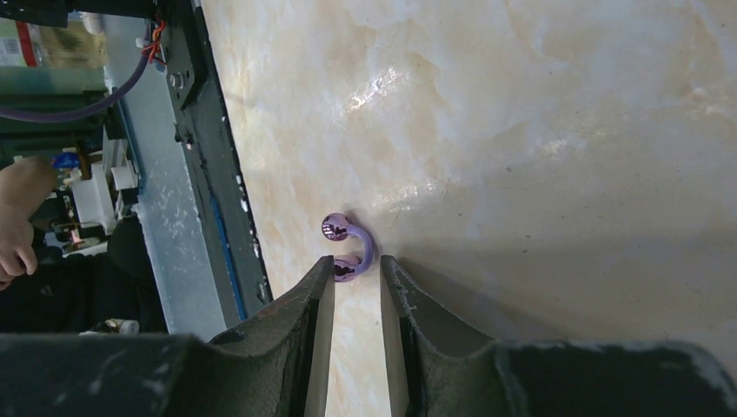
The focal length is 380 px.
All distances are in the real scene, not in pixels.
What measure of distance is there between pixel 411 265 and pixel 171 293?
55.1 cm

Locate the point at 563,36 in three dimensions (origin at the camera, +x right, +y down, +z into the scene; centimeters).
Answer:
(4.4, -4.0, 8.5)

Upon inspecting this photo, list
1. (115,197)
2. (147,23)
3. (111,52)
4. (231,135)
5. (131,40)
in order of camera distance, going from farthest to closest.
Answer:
(115,197) > (111,52) > (131,40) > (147,23) > (231,135)

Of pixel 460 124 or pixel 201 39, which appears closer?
pixel 460 124

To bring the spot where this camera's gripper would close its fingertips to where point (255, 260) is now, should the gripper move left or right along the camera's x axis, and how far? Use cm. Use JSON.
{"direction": "left", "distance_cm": 7.9}

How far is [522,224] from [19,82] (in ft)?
15.665

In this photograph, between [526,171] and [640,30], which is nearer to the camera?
[640,30]

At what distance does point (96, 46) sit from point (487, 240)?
77.5 cm

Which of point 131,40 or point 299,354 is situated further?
point 131,40

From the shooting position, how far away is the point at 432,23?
11.2 cm

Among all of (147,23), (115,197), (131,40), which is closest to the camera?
(147,23)

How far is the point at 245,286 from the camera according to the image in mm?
302

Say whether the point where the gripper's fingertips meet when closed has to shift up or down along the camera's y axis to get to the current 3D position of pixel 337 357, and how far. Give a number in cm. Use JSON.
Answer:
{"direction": "down", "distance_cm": 5.9}

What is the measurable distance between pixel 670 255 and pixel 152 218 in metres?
0.647

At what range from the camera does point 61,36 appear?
60.0cm

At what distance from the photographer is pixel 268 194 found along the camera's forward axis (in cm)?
23.4

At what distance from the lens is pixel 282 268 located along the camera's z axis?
9.41 inches

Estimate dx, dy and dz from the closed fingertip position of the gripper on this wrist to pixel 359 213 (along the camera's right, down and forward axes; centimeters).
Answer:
(0.0, -2.0, 1.3)

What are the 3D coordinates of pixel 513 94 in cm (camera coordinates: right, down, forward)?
(3.7, -3.0, 9.7)

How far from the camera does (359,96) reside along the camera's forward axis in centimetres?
14.6

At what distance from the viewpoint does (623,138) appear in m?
0.079

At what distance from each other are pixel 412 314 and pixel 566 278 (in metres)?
0.041

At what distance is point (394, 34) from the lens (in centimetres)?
12.5

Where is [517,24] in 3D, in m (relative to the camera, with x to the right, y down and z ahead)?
(0.037, -0.046, 0.092)

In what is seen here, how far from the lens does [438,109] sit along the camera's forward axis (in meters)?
0.117

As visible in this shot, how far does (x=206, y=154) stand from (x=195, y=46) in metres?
0.082

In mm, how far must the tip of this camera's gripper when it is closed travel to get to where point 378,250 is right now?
11
